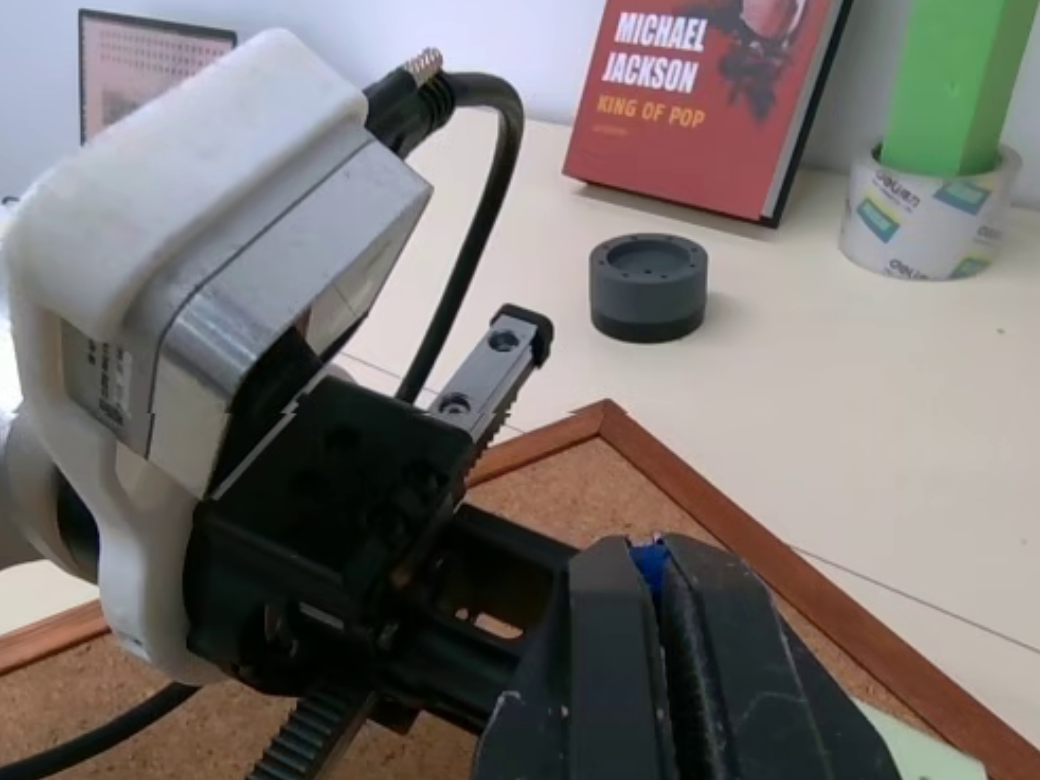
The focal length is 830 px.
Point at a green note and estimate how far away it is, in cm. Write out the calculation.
Location: (966, 37)
Edges: (903, 56), (1013, 86)
Size in pixels = √((1013 - 903)² + (86 - 56)²) = 114 px
Actual size ≈ 6.2 cm
Distance = focal length · actual size / size in pixels = 830 · 6.2 / 114 = 45.1 cm
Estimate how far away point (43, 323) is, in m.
0.10
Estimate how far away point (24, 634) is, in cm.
29.2
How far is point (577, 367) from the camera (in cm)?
42.5
